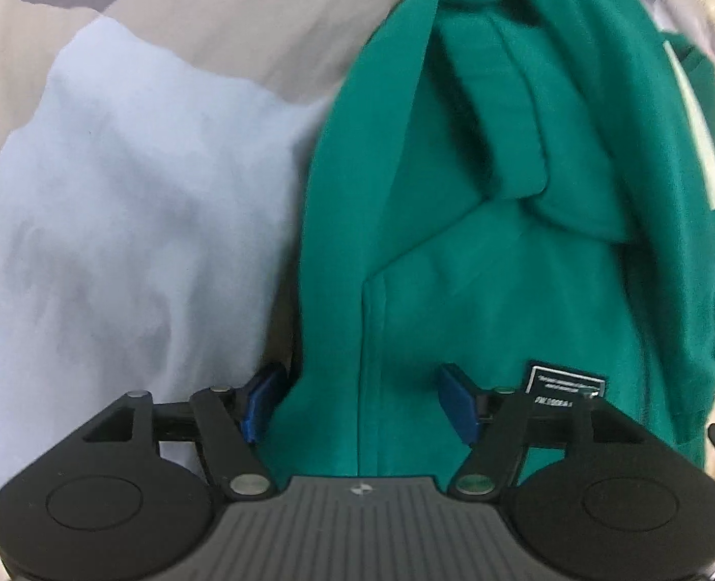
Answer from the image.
the surface at x=457, y=343 depth (cm)	17
depth order the surface at x=379, y=3 vs the surface at x=145, y=326 - farther	surface at x=379, y=3
direct distance the surface at x=457, y=343–the surface at x=504, y=262 (cm)	5
the surface at x=504, y=262 distance to camera (cm)	19
sensor-to-surface at x=563, y=192 distance (cm)	19
the surface at x=96, y=142 depth from viewpoint (cm)	13
the surface at x=639, y=187 z distance from camera (cm)	20
